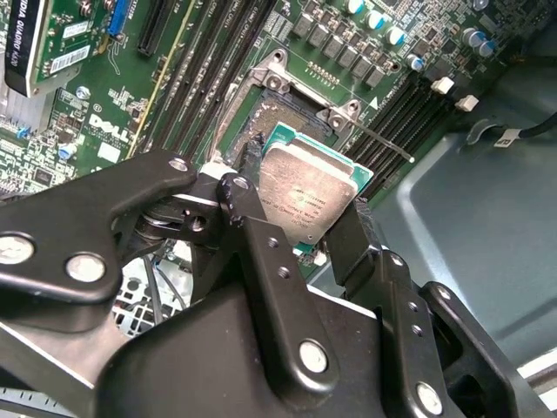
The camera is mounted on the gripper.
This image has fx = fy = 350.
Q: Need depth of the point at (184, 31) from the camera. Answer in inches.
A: The depth is 7.6 in.
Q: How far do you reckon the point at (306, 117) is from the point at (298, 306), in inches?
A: Straight line: 6.6 in.
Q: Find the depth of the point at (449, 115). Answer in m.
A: Maybe 0.220 m.
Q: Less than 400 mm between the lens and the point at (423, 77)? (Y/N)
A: Y
